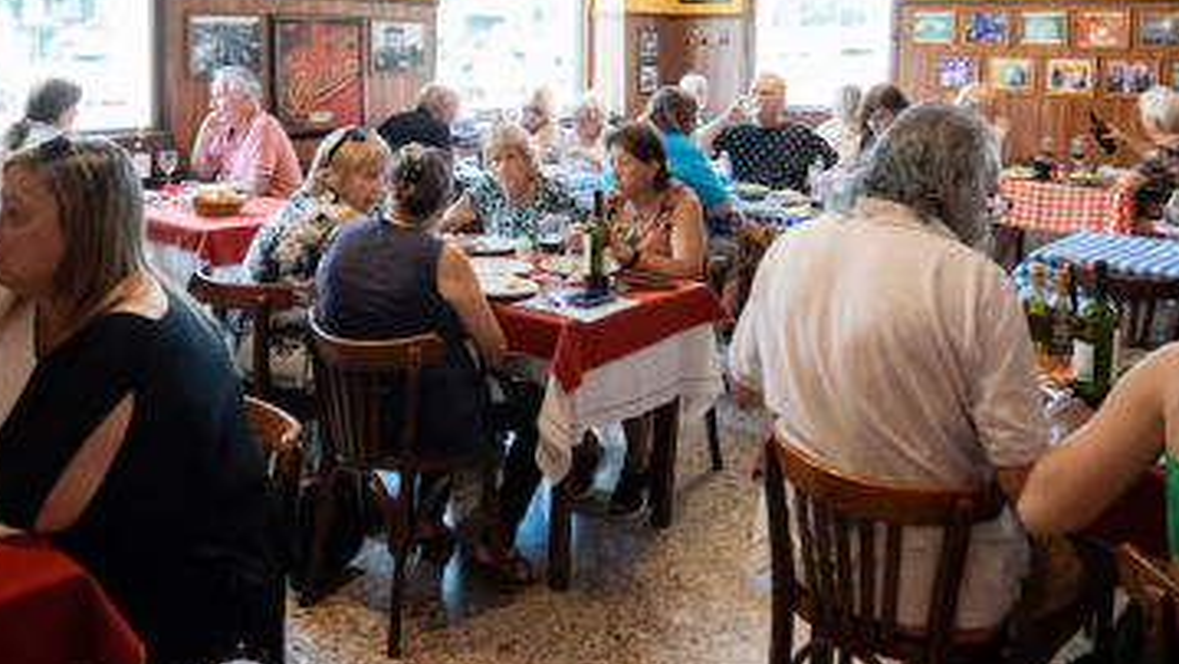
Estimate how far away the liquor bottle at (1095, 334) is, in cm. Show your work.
Edges: (1102, 260), (1092, 407)
Actual span ~ 32.9 cm
Span in the image = sqrt((1102 - 1092)**2 + (407 - 260)**2) = 147 px
Focal length ~ 1110 px
Depth = focal length * actual span / span in the image = 1110 * 32.9 / 147 = 248.4 cm
